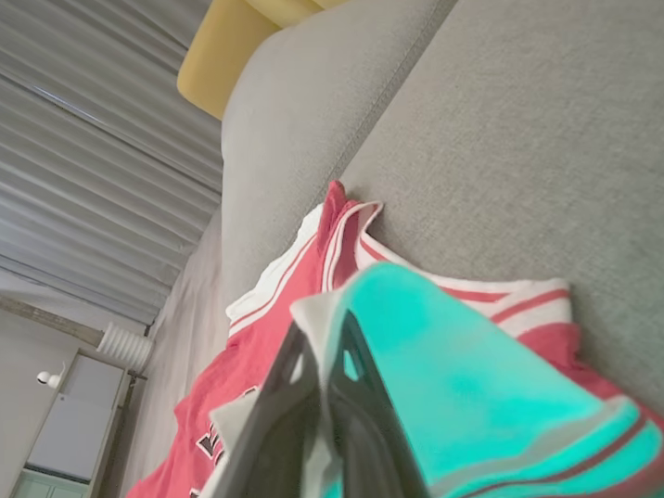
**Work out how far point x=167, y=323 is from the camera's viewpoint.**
I'd say 133.5 in.

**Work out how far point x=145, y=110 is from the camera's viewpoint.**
I'd say 136.1 in.

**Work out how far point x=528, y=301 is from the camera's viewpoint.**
I'd say 5.6 in.

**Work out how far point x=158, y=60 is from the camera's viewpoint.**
I'd say 132.3 in.

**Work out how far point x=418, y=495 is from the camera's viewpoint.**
I'd say 2.3 in.

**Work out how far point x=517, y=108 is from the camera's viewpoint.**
I'd say 8.3 in.

